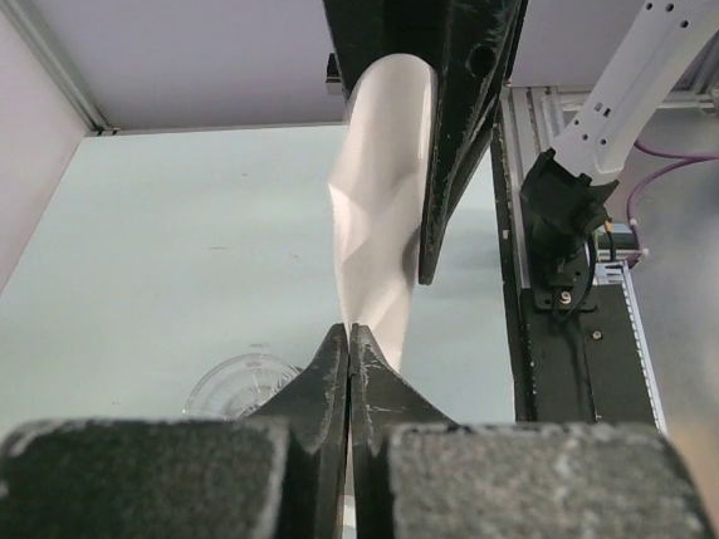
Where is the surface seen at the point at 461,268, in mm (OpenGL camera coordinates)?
(133, 1, -637)

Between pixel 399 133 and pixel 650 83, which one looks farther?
pixel 650 83

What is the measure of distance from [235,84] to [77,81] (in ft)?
0.914

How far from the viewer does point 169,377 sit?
59.7 cm

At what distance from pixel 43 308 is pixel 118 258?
0.393 ft

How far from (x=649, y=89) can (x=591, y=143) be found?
0.067 metres

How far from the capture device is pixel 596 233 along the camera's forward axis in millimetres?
638

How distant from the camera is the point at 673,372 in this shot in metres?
0.532

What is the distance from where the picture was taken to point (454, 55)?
0.149m

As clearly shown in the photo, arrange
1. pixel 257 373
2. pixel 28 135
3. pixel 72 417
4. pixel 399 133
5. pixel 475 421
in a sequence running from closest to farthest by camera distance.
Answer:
pixel 399 133 → pixel 257 373 → pixel 475 421 → pixel 72 417 → pixel 28 135

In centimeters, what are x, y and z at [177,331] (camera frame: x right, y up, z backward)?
(-23.5, -8.0, -63.2)

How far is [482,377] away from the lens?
21.87 inches

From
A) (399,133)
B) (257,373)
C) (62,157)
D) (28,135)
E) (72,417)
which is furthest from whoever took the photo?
(62,157)

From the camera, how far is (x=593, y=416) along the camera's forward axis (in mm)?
514

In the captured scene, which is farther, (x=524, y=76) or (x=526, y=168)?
(x=524, y=76)

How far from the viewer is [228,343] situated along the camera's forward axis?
613 mm

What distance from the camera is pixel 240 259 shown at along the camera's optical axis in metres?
0.684

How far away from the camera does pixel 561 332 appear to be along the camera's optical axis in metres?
0.568

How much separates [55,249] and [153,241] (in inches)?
6.17

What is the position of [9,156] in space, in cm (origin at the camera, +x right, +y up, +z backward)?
(-52.7, 17.0, -73.1)

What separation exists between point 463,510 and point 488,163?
2.440ft

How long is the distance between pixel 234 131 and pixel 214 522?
0.869m

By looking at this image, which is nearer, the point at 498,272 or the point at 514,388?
the point at 514,388
